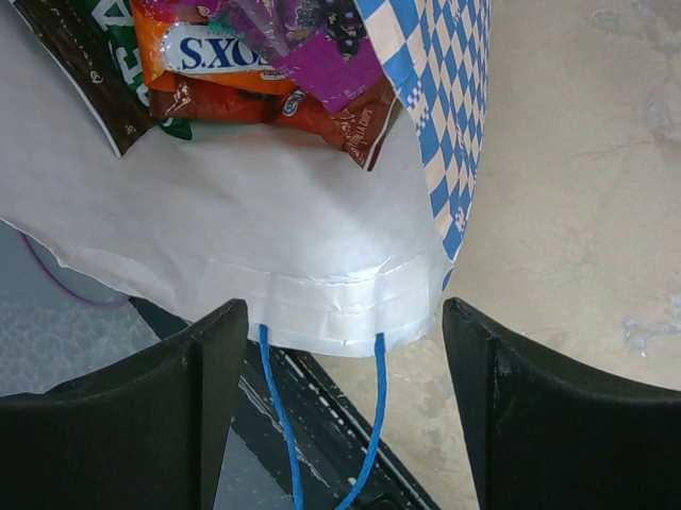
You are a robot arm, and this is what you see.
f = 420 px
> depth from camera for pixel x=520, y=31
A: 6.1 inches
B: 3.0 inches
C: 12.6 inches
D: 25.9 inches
C: 12.6 inches
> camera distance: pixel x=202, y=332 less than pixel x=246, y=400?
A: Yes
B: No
A: Yes
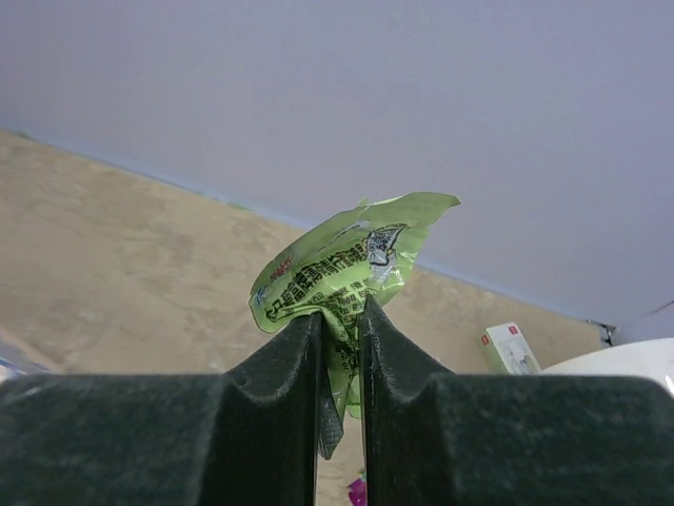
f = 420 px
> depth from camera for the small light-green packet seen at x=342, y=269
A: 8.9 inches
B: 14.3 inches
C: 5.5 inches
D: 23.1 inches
C: 5.5 inches
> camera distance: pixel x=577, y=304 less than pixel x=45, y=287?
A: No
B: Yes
A: No
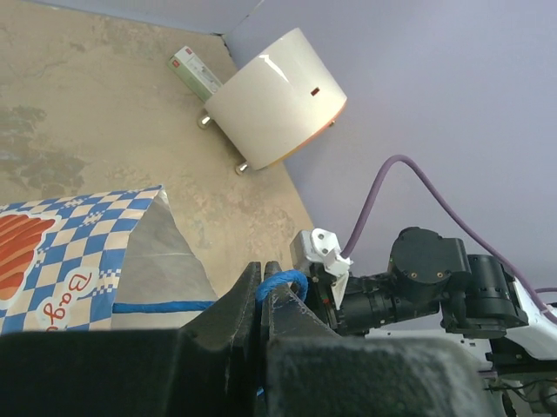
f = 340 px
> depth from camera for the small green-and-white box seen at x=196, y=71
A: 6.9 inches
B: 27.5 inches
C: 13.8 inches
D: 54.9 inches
B: 27.5 inches
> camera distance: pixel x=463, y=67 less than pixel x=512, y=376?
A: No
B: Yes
A: No
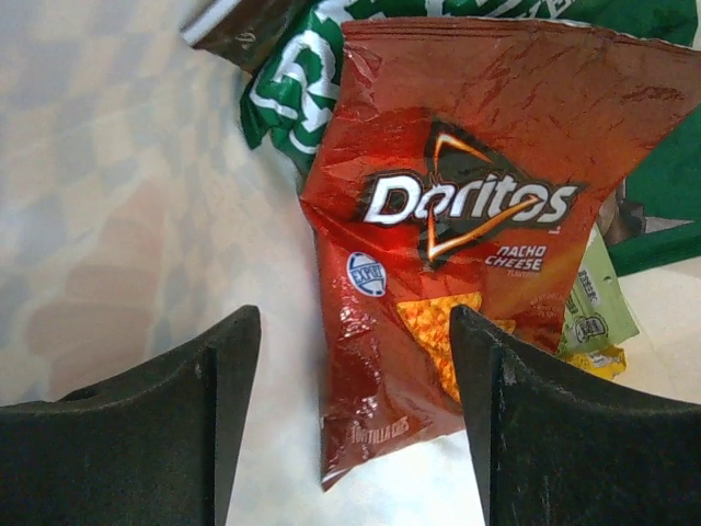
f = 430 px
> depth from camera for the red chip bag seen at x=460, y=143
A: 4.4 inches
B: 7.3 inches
B: 7.3 inches
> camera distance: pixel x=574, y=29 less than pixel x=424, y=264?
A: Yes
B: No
A: Yes
